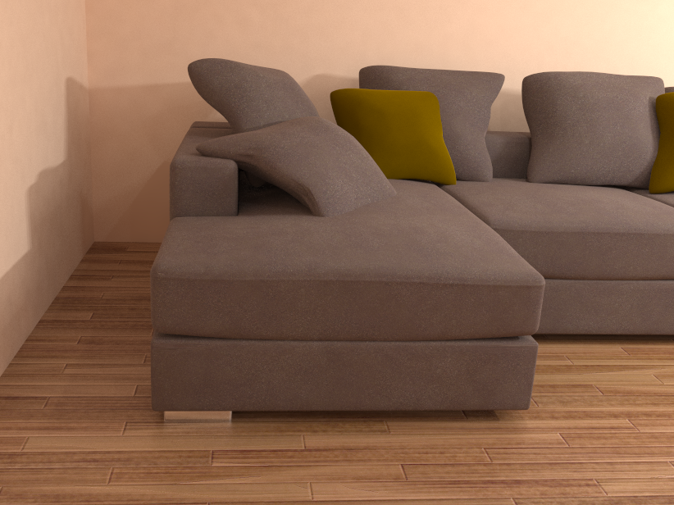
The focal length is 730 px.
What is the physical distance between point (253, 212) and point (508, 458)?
1297mm

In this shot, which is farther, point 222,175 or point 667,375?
point 667,375

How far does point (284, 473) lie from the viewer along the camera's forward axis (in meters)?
2.15

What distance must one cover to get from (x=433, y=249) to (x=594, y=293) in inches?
40.6

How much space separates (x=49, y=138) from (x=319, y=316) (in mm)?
1680

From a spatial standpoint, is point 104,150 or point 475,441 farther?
point 104,150

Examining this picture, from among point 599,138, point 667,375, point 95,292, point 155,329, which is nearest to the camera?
point 155,329

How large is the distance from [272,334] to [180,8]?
2.37 meters

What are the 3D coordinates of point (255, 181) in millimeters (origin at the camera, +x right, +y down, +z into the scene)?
(-360, -313, 3186)

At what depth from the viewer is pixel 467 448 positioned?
7.68ft

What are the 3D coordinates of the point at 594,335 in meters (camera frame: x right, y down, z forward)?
(1.15, 0.37, 3.31)

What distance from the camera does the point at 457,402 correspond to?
2.45 metres

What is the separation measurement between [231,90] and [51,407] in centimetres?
157

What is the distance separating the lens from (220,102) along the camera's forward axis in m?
3.25

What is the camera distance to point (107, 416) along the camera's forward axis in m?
2.38

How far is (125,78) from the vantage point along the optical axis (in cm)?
400

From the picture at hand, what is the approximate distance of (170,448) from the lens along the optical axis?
2.23 metres

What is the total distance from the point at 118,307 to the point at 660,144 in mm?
2785

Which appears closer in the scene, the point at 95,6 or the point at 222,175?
the point at 222,175

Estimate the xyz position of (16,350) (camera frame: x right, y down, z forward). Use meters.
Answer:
(-1.25, 0.38, 2.79)

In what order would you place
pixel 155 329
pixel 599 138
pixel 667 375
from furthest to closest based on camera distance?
pixel 599 138, pixel 667 375, pixel 155 329

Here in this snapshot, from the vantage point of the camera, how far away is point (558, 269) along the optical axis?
3.06 m

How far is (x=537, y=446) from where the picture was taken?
2384 millimetres
